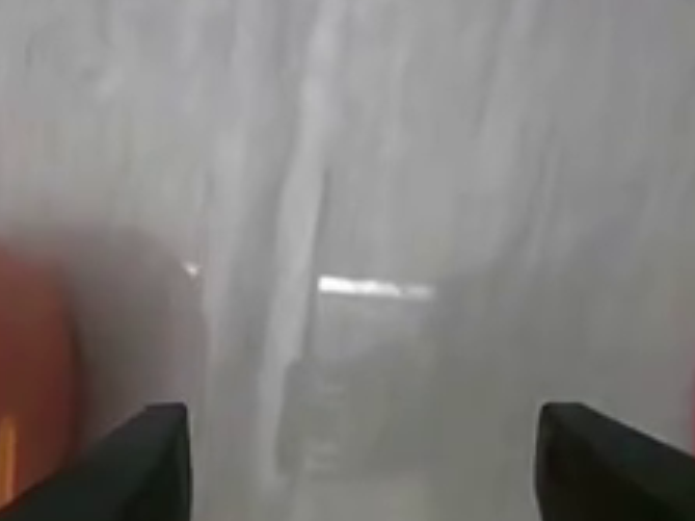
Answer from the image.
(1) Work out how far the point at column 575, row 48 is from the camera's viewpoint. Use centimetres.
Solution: 24.5 centimetres
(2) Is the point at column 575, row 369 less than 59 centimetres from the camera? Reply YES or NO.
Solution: YES
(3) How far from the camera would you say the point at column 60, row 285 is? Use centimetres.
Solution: 25.5 centimetres
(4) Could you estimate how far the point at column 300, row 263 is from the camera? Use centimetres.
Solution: 24.8 centimetres
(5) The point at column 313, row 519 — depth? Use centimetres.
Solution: 24.3 centimetres
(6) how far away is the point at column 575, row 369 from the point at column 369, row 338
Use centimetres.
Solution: 4.9 centimetres
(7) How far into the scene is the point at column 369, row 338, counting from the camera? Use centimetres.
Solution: 24.5 centimetres
